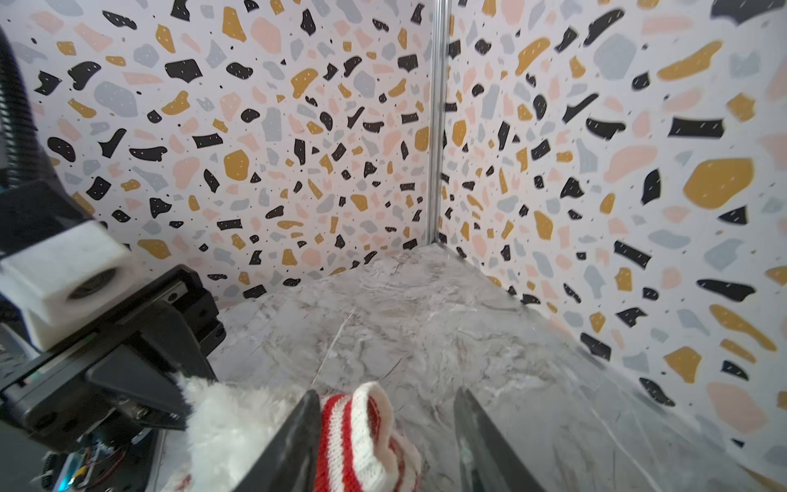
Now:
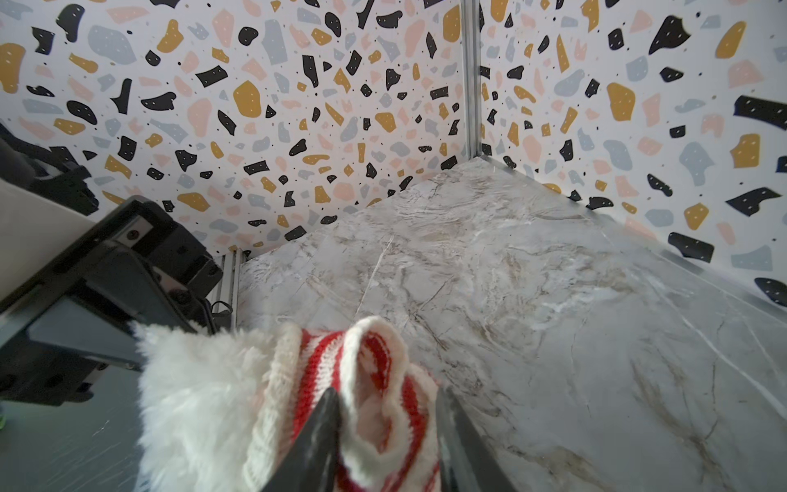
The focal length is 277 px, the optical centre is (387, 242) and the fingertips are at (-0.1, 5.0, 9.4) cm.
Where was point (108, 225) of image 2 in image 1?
[156, 287]
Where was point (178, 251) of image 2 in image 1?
[200, 314]
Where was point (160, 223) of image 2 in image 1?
[194, 289]
